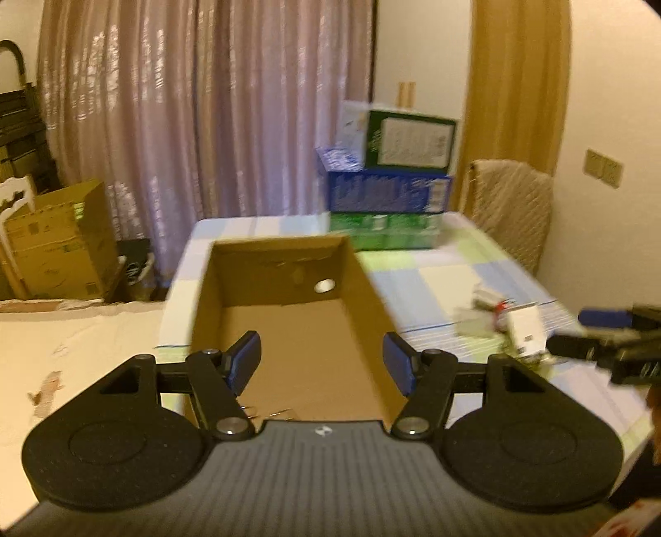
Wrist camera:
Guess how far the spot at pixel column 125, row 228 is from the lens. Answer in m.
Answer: 1.545
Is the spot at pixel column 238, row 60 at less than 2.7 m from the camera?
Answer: yes
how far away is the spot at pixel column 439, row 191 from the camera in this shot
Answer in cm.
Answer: 63.8
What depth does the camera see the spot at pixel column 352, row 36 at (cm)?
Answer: 126.8
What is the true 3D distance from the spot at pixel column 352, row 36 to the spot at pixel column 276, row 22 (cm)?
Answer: 39.3
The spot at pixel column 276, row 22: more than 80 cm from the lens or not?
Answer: yes
